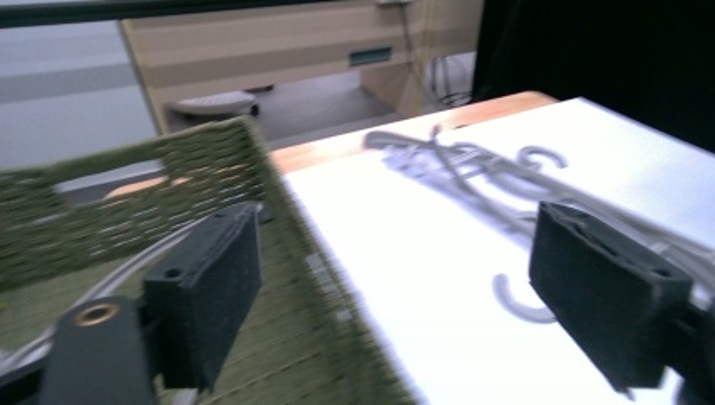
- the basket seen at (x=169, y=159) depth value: 0.33m.
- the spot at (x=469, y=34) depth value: 1.78m.
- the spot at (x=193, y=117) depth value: 1.87m.
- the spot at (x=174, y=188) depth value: 0.35m.
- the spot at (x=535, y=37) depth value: 1.27m.
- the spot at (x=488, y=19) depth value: 1.41m.
